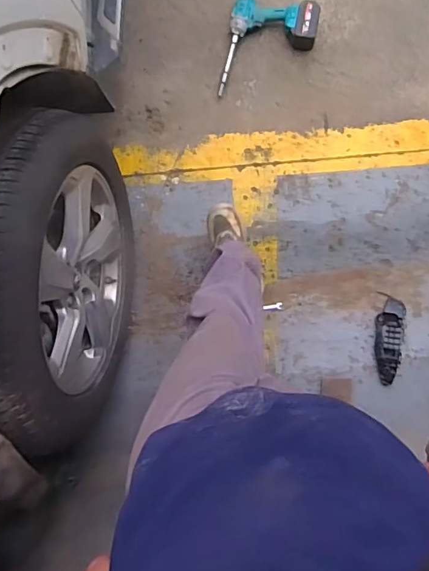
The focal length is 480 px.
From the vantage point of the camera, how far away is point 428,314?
1.395 meters

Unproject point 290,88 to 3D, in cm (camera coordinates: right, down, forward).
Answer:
(23.1, -59.7, 138.7)

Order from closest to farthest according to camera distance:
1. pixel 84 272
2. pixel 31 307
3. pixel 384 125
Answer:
pixel 31 307 → pixel 84 272 → pixel 384 125

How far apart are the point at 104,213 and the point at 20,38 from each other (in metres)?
0.532

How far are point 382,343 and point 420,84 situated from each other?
78.2cm

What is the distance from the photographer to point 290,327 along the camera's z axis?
1.407m

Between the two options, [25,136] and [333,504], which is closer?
[333,504]

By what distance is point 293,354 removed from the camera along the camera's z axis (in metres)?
1.388

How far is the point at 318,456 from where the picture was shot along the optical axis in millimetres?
379

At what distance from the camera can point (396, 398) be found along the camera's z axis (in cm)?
135.2

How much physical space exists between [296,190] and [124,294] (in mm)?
574

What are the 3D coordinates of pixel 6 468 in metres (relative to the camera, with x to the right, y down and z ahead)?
(-0.313, 0.276, 0.801)

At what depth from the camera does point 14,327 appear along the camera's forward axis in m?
0.786

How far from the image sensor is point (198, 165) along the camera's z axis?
1412mm

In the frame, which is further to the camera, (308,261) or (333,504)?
(308,261)

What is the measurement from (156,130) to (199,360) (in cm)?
91.1

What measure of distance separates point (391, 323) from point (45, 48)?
1097mm

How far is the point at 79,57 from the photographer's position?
95.2 centimetres

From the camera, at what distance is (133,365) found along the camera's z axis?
1434mm

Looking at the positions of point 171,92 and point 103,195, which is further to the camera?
point 171,92

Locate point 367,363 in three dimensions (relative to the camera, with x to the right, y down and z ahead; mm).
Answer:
(441, 222, 1364)

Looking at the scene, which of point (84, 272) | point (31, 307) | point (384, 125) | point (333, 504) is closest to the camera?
point (333, 504)

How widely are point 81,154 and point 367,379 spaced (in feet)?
3.152
